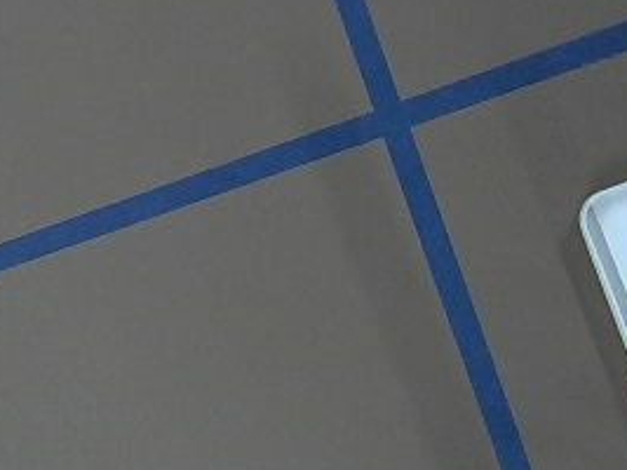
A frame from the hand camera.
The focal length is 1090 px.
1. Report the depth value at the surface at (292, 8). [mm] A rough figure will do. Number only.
396
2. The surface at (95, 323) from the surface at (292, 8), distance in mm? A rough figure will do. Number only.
137
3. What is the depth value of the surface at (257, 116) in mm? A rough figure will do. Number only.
398
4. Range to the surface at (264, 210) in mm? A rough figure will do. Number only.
400
